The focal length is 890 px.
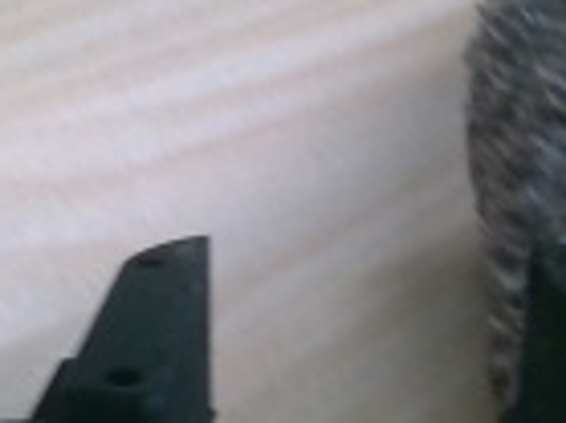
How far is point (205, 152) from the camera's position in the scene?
0.528 feet

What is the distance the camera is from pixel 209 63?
17.1 centimetres

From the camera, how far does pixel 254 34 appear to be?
0.578 feet

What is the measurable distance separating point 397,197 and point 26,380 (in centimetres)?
7.3

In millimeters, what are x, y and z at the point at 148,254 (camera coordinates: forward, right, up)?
(103, -16, -5)

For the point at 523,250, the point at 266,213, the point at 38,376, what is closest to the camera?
the point at 523,250

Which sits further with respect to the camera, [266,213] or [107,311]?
[266,213]

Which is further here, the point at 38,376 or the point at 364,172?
the point at 364,172

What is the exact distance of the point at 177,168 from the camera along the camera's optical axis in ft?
0.519

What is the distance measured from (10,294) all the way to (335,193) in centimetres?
5.9

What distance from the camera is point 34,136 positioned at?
0.514ft

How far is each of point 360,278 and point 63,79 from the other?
0.065 metres

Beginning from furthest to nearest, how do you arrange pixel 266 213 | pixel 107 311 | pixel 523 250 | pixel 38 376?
pixel 266 213 → pixel 38 376 → pixel 523 250 → pixel 107 311

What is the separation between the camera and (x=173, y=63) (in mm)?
169

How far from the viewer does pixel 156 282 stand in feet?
0.309

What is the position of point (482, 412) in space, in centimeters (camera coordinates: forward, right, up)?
(14.5, 3.3, -3.4)

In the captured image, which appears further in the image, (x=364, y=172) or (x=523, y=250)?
(x=364, y=172)

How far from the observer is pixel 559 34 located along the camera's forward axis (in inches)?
4.42

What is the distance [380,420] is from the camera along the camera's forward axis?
14.2 cm

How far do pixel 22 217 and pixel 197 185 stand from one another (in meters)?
0.030

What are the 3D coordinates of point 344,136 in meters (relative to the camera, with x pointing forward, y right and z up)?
(0.168, 0.012, 0.014)

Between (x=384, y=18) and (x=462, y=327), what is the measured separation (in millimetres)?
68

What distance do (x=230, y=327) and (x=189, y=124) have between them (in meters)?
0.040
